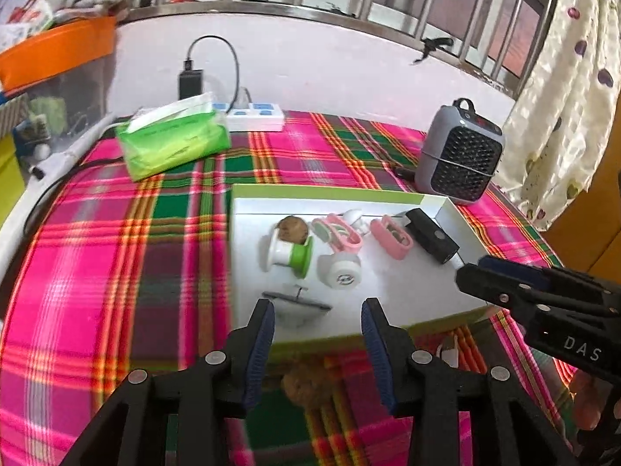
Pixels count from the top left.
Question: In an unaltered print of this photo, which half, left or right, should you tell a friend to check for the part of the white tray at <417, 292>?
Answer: right

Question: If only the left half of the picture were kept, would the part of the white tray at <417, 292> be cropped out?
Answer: yes

